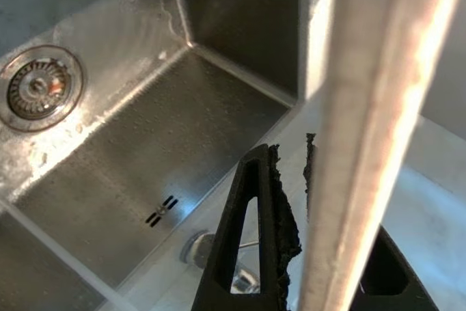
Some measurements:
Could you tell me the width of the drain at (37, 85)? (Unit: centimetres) 11.5cm
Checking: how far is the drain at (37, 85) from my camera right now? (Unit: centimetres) 53.2cm
